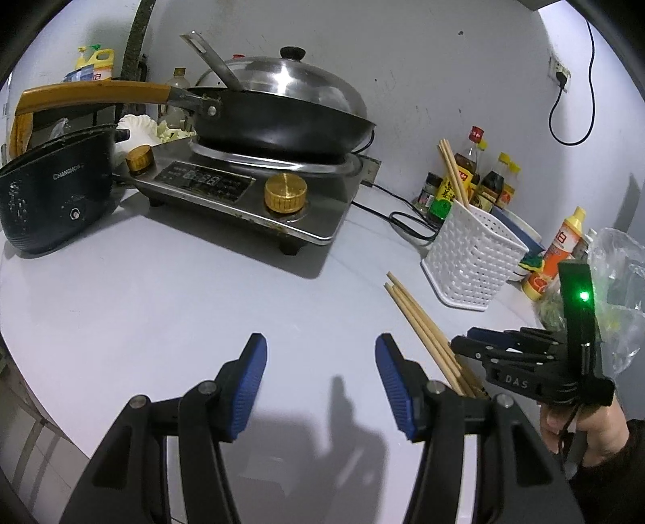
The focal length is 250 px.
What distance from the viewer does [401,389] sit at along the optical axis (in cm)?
8.0

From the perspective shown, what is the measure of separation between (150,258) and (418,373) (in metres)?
0.272

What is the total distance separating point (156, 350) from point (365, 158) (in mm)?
618

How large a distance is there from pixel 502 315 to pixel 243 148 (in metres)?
0.456

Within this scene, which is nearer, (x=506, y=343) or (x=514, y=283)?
(x=506, y=343)

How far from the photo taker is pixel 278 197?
8.14 inches

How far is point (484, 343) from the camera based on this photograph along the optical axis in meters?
0.188

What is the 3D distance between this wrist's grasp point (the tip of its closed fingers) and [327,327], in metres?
0.094

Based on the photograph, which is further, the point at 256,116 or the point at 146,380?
the point at 256,116

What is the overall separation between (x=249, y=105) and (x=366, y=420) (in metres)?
0.317

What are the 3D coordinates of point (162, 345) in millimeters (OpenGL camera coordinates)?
(-123, -56, -161)

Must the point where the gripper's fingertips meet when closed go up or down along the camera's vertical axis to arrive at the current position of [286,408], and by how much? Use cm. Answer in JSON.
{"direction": "down", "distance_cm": 5.9}

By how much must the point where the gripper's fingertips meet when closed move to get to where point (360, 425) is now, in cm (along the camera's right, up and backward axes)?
(3.1, -7.6, -2.5)

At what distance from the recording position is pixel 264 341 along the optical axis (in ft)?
0.388

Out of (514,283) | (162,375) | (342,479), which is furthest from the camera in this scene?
(514,283)

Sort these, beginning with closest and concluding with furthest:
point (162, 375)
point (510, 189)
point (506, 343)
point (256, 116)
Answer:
point (162, 375), point (506, 343), point (256, 116), point (510, 189)

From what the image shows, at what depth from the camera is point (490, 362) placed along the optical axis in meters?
0.152

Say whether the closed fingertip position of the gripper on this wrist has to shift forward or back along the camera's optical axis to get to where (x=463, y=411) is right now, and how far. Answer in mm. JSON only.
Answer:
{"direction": "back", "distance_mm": 71}

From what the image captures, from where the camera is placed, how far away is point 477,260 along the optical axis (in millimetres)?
249

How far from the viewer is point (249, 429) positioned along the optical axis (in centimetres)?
13.6

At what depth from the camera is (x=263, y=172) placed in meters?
0.268

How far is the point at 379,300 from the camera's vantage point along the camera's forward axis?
0.270 m

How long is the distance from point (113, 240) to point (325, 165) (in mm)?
301

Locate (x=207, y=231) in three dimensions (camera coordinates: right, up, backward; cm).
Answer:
(-14.3, 5.6, -29.2)

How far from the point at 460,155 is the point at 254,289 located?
508 mm

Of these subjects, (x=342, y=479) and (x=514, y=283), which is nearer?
(x=342, y=479)

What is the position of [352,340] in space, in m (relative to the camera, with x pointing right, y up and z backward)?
(0.030, -0.059, -0.217)
